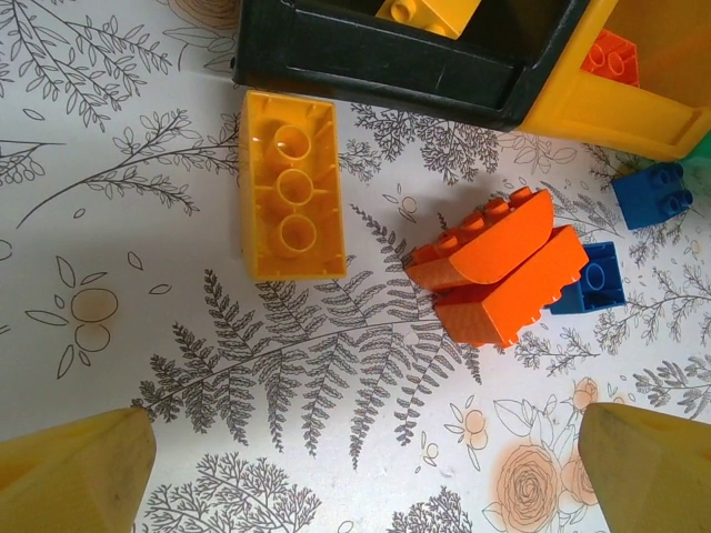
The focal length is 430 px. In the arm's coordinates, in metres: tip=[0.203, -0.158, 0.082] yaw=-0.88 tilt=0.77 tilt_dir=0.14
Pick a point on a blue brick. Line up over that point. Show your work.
Blue brick: pixel (593, 278)
Going straight down, the gripper lands at: (278, 395)
Offset right in the picture ≈ 0.149 m
Offset up in the picture ≈ 0.049 m
Picture right, in the arm's axes = (cos(yaw), sin(yaw)) = (cos(-0.88), sin(-0.88)) = (0.637, -0.771)
Picture up, in the arm's axes = (-sin(yaw), cos(yaw)) = (0.771, 0.637)
Move = offset right * picture right + offset up * picture up = 0.149 * (0.637, -0.771) + 0.049 * (0.771, 0.637) = (0.133, -0.084) m
New position = tip + move = (0.203, -0.158) + (0.133, -0.084) = (0.336, -0.242) m
Distance to move = sqrt(0.133^2 + (-0.084)^2) = 0.157 m
Already lined up (within 0.02 m)? 0.157 >= 0.02, so no
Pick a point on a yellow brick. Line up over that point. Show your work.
Yellow brick: pixel (291, 200)
Going straight down, the gripper lands at: (278, 395)
Offset right in the picture ≈ -0.002 m
Offset up in the picture ≈ 0.069 m
Picture right, in the arm's axes = (cos(yaw), sin(yaw)) = (cos(-0.88), sin(-0.88)) = (0.637, -0.771)
Picture up, in the arm's axes = (-sin(yaw), cos(yaw)) = (0.771, 0.637)
Move = offset right * picture right + offset up * picture up = -0.002 * (0.637, -0.771) + 0.069 * (0.771, 0.637) = (0.052, 0.045) m
New position = tip + move = (0.203, -0.158) + (0.052, 0.045) = (0.255, -0.113) m
Distance to move = sqrt(0.052^2 + 0.045^2) = 0.069 m
Already lined up (within 0.02 m)? 0.069 >= 0.02, so no
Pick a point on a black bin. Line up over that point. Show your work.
Black bin: pixel (378, 60)
Going straight down, the gripper lands at: (278, 395)
Offset right in the picture ≈ 0.020 m
Offset up in the picture ≈ 0.114 m
Picture right, in the arm's axes = (cos(yaw), sin(yaw)) = (cos(-0.88), sin(-0.88)) = (0.637, -0.771)
Picture up, in the arm's axes = (-sin(yaw), cos(yaw)) = (0.771, 0.637)
Move = offset right * picture right + offset up * picture up = 0.020 * (0.637, -0.771) + 0.114 * (0.771, 0.637) = (0.101, 0.057) m
New position = tip + move = (0.203, -0.158) + (0.101, 0.057) = (0.304, -0.101) m
Distance to move = sqrt(0.101^2 + 0.057^2) = 0.116 m
Already lined up (within 0.02 m)? 0.116 >= 0.02, so no
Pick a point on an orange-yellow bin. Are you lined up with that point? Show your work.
Orange-yellow bin: pixel (622, 106)
Going straight down, the gripper lands at: (278, 395)
Offset right in the picture ≈ 0.145 m
Offset up in the picture ≈ 0.125 m
Picture right, in the arm's axes = (cos(yaw), sin(yaw)) = (cos(-0.88), sin(-0.88)) = (0.637, -0.771)
Picture up, in the arm's axes = (-sin(yaw), cos(yaw)) = (0.771, 0.637)
Move = offset right * picture right + offset up * picture up = 0.145 * (0.637, -0.771) + 0.125 * (0.771, 0.637) = (0.189, -0.032) m
New position = tip + move = (0.203, -0.158) + (0.189, -0.032) = (0.392, -0.190) m
Distance to move = sqrt(0.189^2 + (-0.032)^2) = 0.192 m
Lined up (within 0.02 m)? 0.192 >= 0.02, so no
